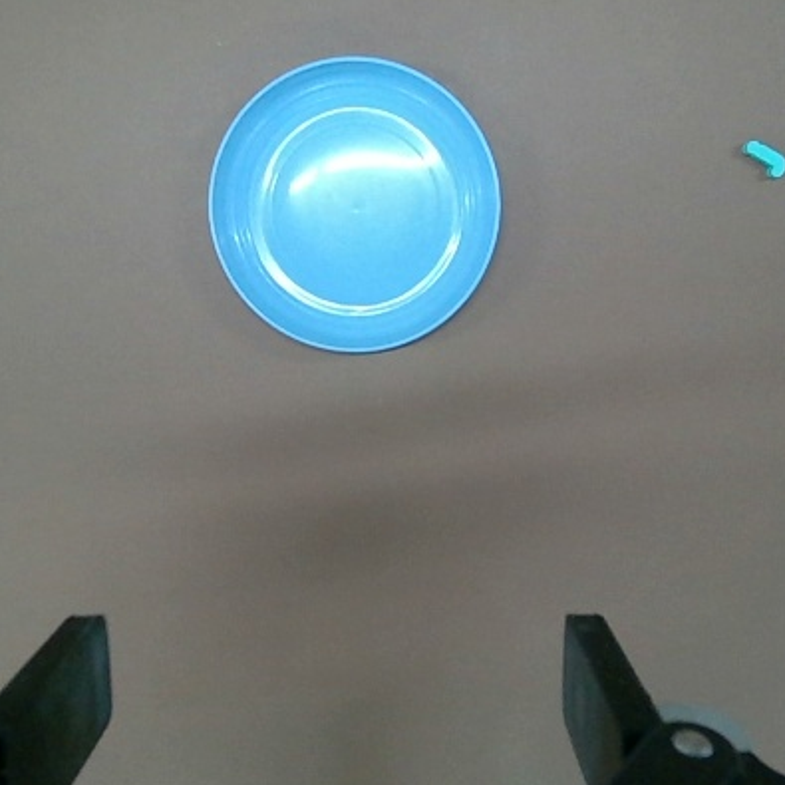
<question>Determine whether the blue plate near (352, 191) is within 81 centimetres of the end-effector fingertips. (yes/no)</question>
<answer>Yes.</answer>
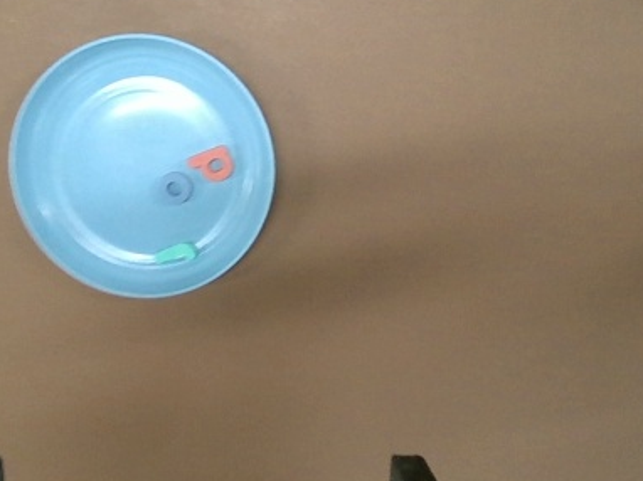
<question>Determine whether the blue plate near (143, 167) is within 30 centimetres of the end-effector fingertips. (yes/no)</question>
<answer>No.</answer>
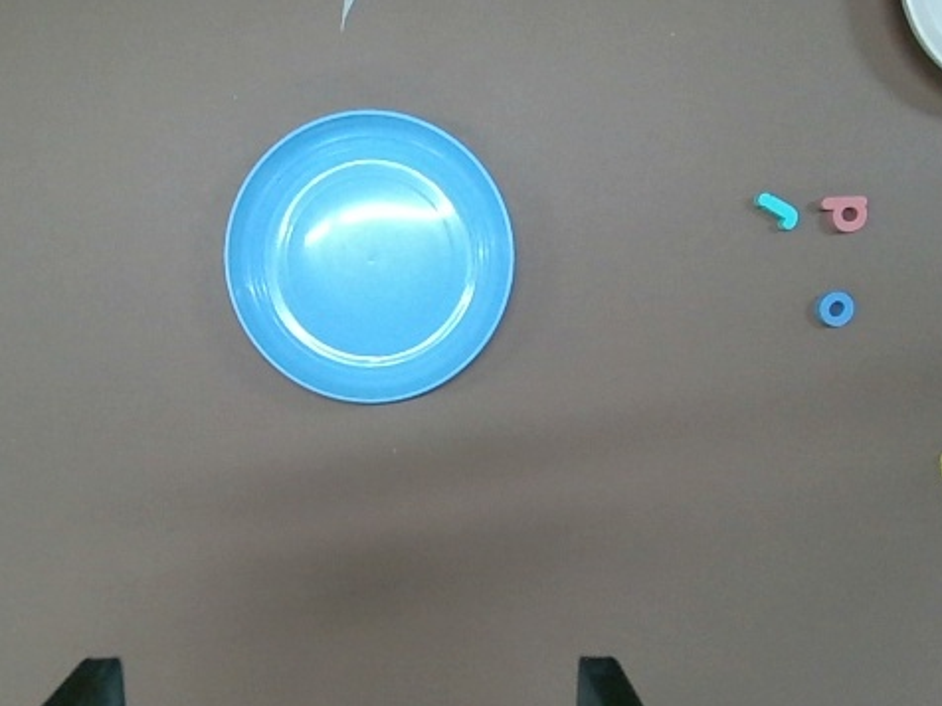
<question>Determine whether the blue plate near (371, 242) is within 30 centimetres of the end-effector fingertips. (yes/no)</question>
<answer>No.</answer>
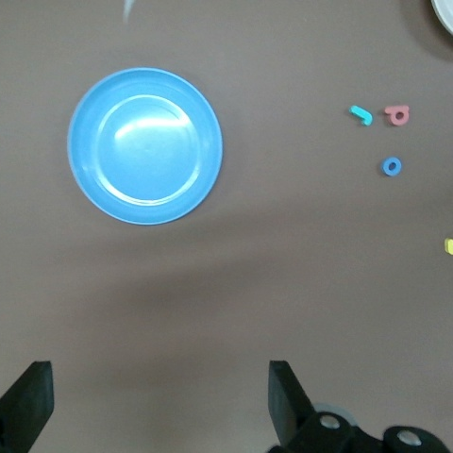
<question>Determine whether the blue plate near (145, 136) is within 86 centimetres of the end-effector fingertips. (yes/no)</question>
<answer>Yes.</answer>
